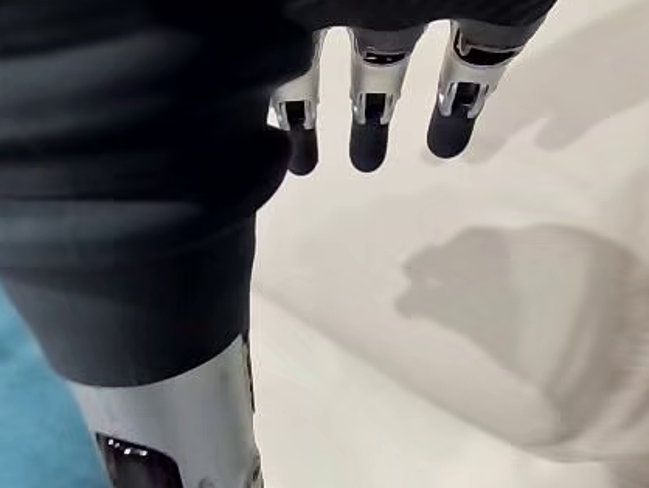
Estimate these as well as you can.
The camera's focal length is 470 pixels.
> Find the depth of point [170, 33]. In cm, please.
4.2 centimeters.
> Length of the straight line joining point [120, 397] and point [118, 314], in cm?
1.5 centimeters.
> Let me check the distance from point [170, 33] to point [197, 302]. In cm, please.
3.5 centimeters.
> Report the point-to-point distance between point [160, 454] and point [149, 341]. In cm, please.
2.2 centimeters.
> What's the depth to point [160, 454], in cm?
7.1 centimeters.
> How far into the scene is point [30, 232], counting from the camera, in cm?
5.2 centimeters.
> Depth of point [149, 341] from the viewer, in cm?
6.3 centimeters.
